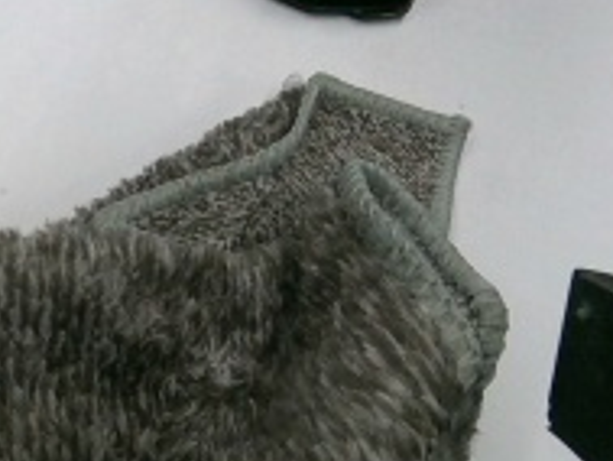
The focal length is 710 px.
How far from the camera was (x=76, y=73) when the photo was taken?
0.201 meters

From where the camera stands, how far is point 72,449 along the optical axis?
111 mm

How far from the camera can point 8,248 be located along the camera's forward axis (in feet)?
0.381

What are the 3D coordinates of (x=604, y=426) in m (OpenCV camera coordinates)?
(0.036, 0.024, 0.092)

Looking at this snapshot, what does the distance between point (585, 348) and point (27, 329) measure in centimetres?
8.5

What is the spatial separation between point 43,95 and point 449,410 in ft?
0.485

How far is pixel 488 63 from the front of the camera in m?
0.233

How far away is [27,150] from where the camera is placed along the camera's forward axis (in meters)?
0.186

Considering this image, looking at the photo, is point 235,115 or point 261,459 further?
point 235,115

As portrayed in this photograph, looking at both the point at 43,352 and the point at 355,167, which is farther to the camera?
the point at 355,167

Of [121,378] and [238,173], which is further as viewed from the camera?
[238,173]

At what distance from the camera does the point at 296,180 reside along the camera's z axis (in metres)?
0.182

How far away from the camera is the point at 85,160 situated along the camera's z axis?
0.188 m

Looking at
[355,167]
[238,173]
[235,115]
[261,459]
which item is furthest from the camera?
[235,115]

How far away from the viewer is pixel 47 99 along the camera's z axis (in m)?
0.195

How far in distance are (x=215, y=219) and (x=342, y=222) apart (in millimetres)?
46

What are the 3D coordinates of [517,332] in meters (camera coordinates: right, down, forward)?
(0.053, 0.026, 0.189)

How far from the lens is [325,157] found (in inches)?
7.73

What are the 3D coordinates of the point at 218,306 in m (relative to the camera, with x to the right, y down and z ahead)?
(-0.018, 0.015, 0.138)

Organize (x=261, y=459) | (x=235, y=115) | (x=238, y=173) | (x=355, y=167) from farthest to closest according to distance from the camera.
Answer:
(x=235, y=115) > (x=238, y=173) > (x=355, y=167) > (x=261, y=459)

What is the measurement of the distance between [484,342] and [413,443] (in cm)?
2.1

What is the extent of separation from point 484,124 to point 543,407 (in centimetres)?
8.5

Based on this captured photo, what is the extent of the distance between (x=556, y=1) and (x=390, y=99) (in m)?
0.077
